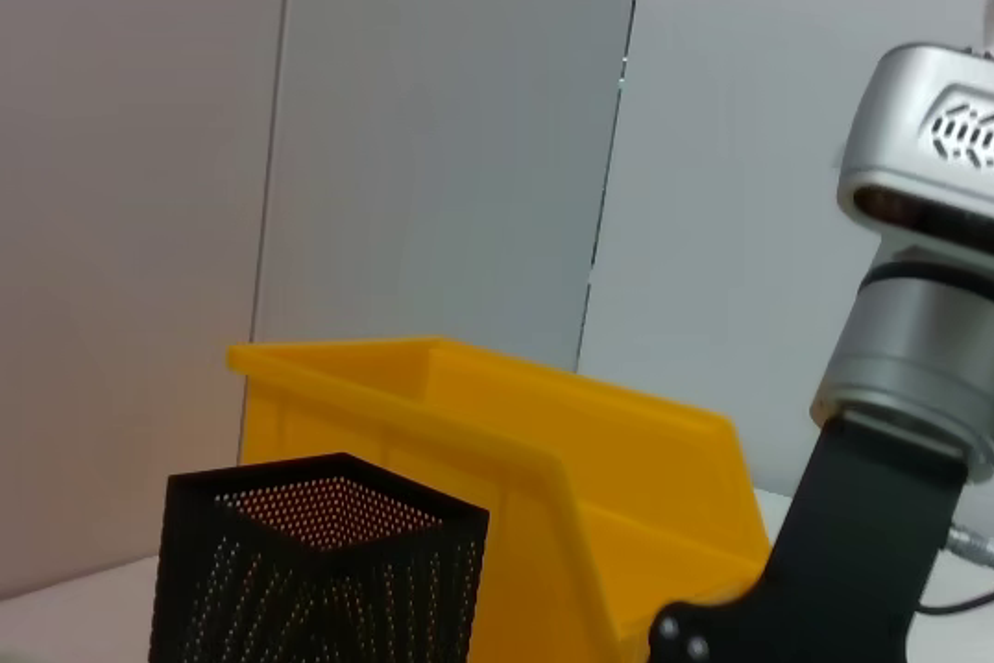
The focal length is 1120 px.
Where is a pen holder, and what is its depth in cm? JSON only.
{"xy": [315, 643], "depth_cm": 31.2}
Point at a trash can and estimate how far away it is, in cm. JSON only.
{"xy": [536, 488], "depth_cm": 41.1}
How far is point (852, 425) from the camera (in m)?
0.309
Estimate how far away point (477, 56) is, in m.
0.734
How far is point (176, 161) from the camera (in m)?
0.528
